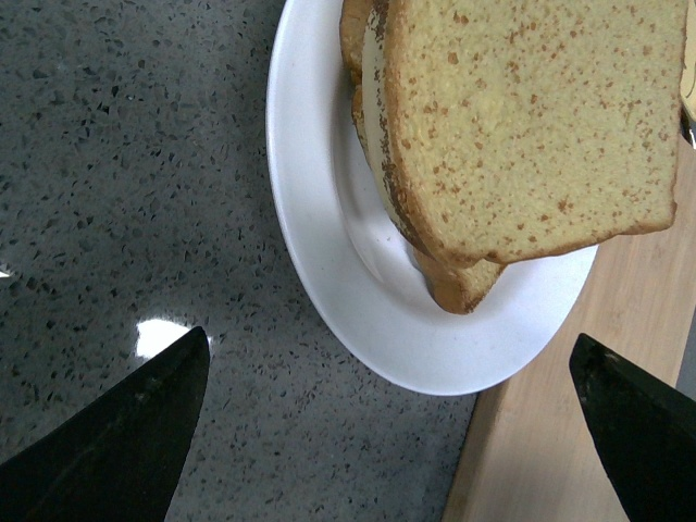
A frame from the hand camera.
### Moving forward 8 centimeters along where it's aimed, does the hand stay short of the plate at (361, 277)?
No.

